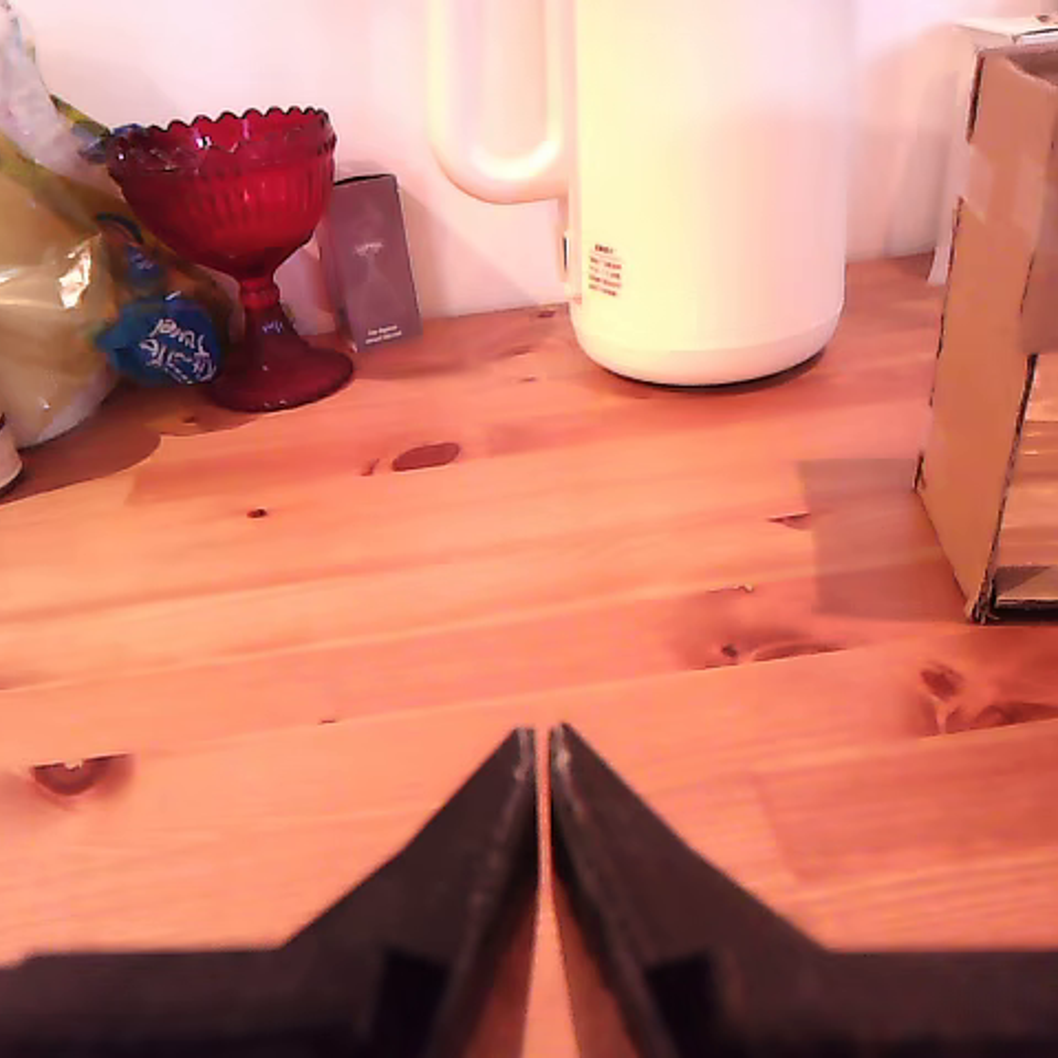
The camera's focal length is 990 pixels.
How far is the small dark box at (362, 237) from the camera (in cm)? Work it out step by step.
Physical size ≈ 10.7 cm
Endpoints: (351, 176), (381, 343)
Apparent size = sqrt((381 - 351)^2 + (343 - 176)^2) = 170 px
Depth = focal length * physical size / apparent size = 990 * 10.7 / 170 = 62.3 cm
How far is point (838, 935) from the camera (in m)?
0.256
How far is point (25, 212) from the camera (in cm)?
52.0
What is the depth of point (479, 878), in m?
0.093
